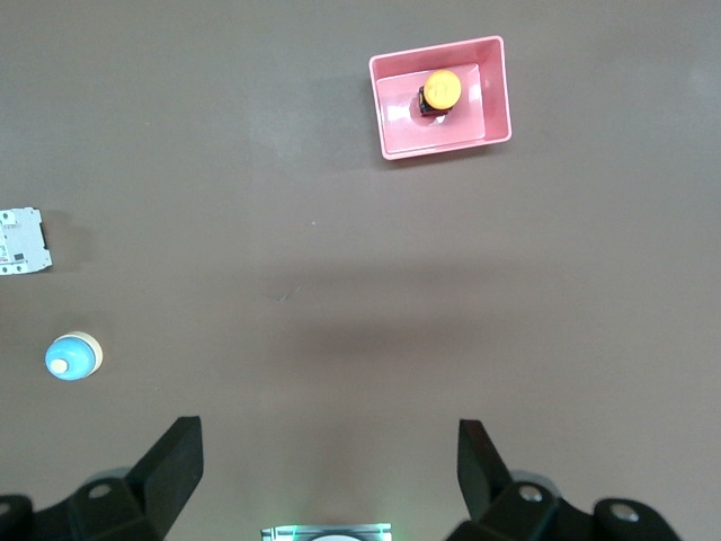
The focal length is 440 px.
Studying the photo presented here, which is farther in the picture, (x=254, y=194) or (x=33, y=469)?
(x=33, y=469)

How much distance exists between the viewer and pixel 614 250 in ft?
1.885

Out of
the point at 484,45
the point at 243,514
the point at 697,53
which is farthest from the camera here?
the point at 243,514

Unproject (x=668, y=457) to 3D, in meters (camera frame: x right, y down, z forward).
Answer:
(0.451, 0.273, 0.638)

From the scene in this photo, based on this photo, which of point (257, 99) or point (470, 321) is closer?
point (257, 99)

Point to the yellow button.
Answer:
(439,89)

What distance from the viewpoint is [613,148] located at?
1.799 feet

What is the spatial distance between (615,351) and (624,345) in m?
0.014

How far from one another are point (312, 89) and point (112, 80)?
0.801ft

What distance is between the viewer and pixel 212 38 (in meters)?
0.517

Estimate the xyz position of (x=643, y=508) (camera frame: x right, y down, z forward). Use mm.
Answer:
(63, 53, 96)

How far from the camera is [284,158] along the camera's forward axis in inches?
21.50

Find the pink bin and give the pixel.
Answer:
(389, 113)

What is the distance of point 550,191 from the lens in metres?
0.558

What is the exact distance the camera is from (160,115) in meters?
0.534

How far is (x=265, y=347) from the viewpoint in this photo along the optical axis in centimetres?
59.7

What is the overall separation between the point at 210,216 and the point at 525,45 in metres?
0.444

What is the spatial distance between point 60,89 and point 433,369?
1.945ft

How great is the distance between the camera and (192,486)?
0.142m
